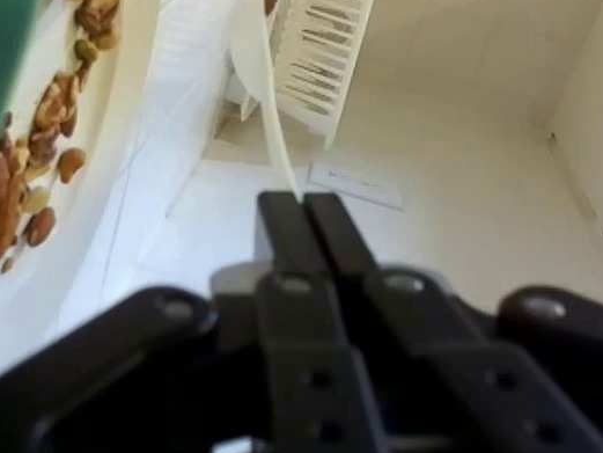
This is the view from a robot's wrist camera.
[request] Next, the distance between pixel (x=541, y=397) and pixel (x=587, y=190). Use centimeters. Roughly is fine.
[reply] Estimated: 119 centimeters.
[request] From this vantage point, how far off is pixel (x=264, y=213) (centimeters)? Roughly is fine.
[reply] 16 centimeters.
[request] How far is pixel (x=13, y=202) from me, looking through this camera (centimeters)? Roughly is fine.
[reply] 30 centimeters.
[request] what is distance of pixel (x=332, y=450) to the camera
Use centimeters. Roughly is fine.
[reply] Looks like 9 centimeters.
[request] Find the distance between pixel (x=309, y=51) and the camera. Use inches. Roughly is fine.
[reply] Close to 43 inches.
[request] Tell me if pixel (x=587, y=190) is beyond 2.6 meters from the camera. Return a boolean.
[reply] false
